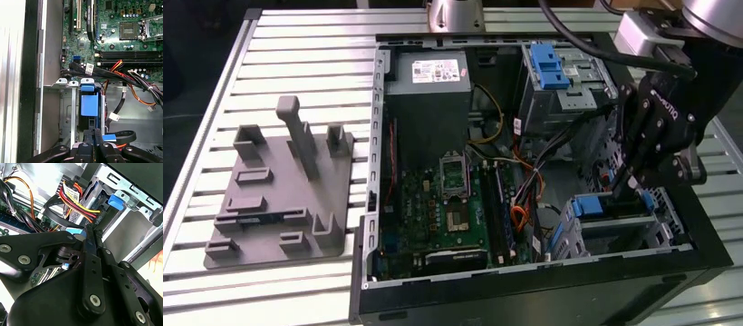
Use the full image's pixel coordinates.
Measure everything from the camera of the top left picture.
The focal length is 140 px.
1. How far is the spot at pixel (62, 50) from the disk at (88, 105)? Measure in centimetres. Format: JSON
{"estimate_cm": 19.1}
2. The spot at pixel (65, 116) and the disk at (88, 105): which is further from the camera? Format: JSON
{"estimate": "spot at pixel (65, 116)"}
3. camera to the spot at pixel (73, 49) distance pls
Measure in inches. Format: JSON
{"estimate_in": 12.8}
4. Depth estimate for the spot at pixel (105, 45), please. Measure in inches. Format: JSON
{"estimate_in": 12.4}
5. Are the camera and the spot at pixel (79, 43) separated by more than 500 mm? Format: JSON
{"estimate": false}
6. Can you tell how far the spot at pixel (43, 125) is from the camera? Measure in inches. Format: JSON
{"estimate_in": 8.8}
